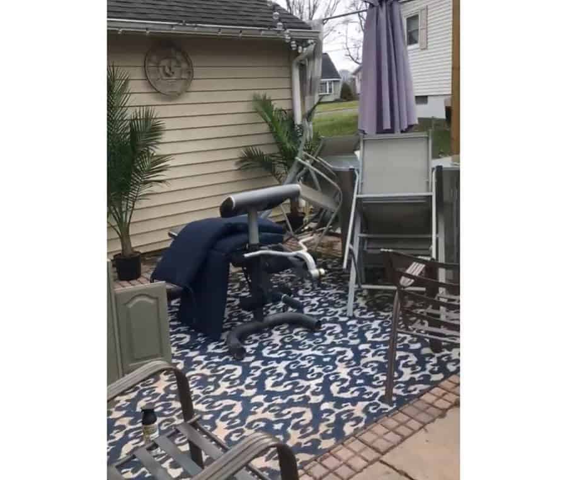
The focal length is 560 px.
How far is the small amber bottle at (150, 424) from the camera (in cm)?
194.8
